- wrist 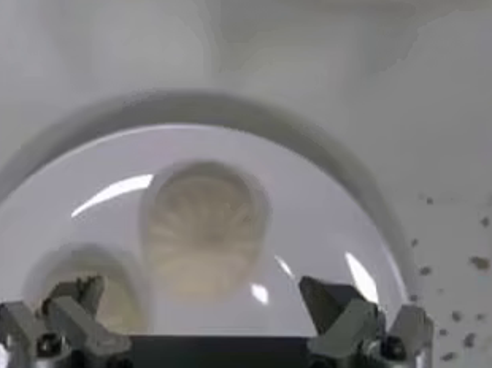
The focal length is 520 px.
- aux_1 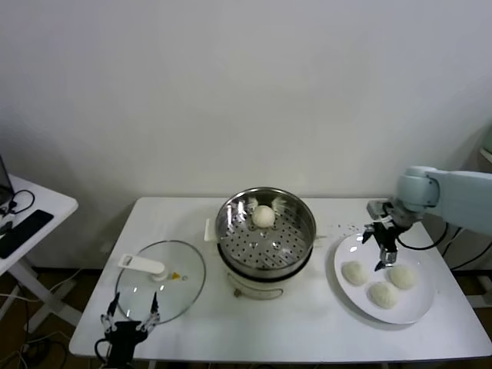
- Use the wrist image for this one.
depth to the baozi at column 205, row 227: 0.350 meters
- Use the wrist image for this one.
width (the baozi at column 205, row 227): 0.084 meters
